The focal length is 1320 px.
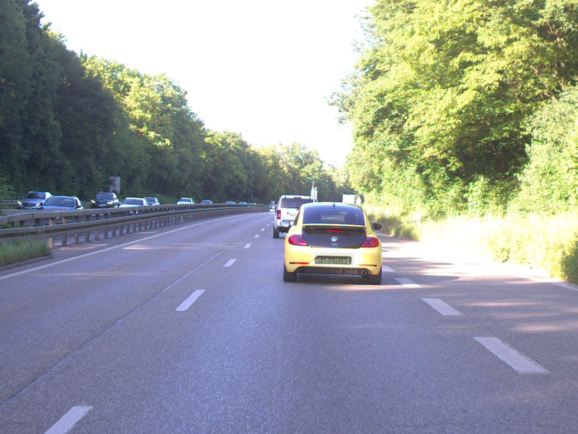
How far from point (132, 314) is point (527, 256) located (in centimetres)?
2025

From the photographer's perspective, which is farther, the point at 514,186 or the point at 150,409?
the point at 514,186

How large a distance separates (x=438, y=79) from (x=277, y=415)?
151ft

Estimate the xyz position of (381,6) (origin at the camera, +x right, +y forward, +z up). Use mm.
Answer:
(5375, 76232, 12114)

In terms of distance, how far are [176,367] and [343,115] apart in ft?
211

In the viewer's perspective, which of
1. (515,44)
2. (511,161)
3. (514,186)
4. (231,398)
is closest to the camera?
(231,398)

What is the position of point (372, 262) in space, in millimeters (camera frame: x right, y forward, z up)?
(1410, 22348, -765)

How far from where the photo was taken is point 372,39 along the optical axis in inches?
2922

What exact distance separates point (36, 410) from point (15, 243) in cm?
1723

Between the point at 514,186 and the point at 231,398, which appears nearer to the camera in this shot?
the point at 231,398

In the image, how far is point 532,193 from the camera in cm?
5154

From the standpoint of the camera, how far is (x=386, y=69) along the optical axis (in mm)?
68081

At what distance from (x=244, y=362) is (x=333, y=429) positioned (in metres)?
3.46

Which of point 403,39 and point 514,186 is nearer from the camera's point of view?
point 514,186

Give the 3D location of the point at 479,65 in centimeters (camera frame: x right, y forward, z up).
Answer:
(756, 5225, 596)

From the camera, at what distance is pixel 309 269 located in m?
22.5

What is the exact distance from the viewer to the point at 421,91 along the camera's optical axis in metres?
55.6

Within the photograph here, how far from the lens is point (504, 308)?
61.6 ft

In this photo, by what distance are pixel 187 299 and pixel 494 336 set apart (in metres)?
5.52

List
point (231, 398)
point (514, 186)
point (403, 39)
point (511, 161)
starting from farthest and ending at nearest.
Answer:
point (511, 161), point (403, 39), point (514, 186), point (231, 398)

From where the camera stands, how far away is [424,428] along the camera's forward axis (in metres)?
8.87

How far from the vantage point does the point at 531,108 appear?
5537 centimetres

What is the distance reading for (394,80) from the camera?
6180 cm
